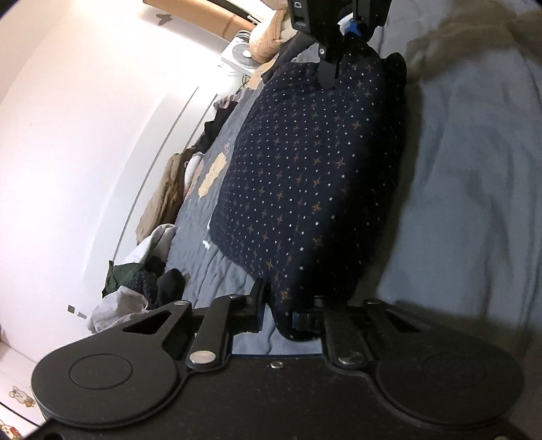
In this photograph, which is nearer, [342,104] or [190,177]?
[342,104]

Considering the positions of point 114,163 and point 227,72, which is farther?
point 227,72

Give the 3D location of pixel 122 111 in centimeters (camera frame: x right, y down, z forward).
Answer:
(-115.1, -83.4, 148.4)

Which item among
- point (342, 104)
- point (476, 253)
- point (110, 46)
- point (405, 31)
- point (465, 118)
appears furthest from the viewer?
point (110, 46)

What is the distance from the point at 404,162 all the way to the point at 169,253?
108.9 centimetres

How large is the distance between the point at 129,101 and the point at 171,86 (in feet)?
1.137

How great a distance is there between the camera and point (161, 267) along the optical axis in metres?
1.056

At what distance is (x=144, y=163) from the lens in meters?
1.574

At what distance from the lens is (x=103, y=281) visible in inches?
59.98

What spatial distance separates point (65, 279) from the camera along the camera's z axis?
1415mm

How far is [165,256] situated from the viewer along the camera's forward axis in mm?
1100

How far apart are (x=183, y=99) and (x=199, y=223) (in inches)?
56.98

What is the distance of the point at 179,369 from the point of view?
0.055 m

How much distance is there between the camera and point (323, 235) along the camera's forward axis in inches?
5.05

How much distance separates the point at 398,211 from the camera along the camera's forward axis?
0.140m

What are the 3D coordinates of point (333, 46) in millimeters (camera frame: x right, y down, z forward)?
(40, -128, 147)

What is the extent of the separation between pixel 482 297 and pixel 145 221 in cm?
155.6

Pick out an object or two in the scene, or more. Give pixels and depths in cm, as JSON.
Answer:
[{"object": "grey quilt", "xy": [474, 169], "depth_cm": 10.2}, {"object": "white fan", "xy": [239, 56], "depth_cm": 154.0}]
